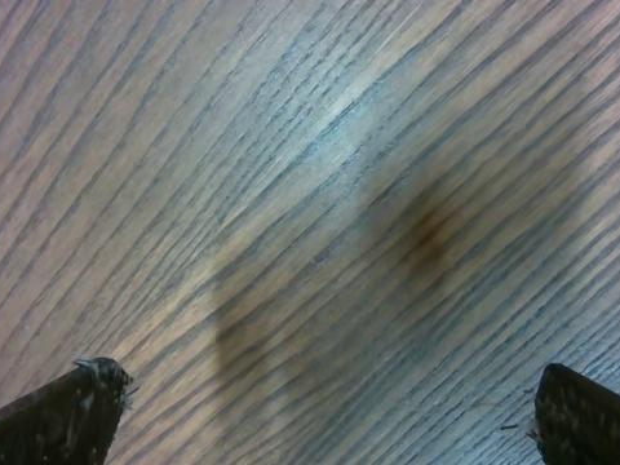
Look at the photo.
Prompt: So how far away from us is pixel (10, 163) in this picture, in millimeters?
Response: About 162 mm

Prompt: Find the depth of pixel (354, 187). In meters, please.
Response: About 0.137 m

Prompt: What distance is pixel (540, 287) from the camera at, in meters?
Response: About 0.128 m

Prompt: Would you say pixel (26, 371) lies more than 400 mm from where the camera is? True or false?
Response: False

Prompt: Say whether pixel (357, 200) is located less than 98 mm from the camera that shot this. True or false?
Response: False

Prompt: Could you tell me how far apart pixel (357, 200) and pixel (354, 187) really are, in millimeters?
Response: About 4 mm

